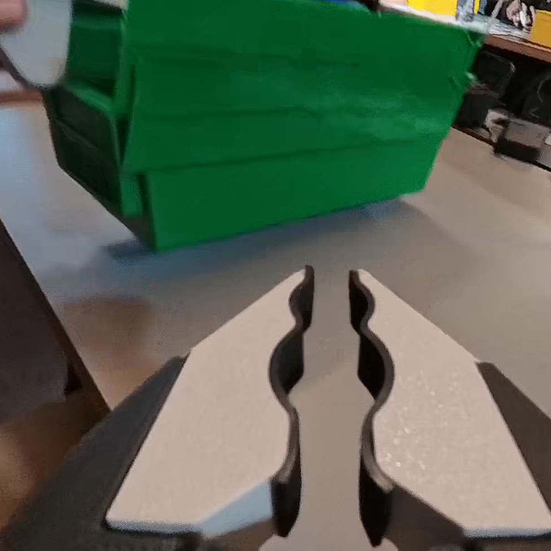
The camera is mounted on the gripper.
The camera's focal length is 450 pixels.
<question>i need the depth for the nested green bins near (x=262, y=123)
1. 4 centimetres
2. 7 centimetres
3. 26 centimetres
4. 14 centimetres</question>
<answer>3. 26 centimetres</answer>
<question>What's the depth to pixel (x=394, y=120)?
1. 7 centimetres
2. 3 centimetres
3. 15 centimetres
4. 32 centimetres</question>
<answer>4. 32 centimetres</answer>
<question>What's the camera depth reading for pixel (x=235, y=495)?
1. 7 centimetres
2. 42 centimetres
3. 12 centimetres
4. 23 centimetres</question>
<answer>1. 7 centimetres</answer>
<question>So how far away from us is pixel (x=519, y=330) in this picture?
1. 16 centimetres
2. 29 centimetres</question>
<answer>2. 29 centimetres</answer>
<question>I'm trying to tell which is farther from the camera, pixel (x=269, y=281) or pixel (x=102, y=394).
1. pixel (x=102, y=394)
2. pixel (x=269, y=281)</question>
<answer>2. pixel (x=269, y=281)</answer>
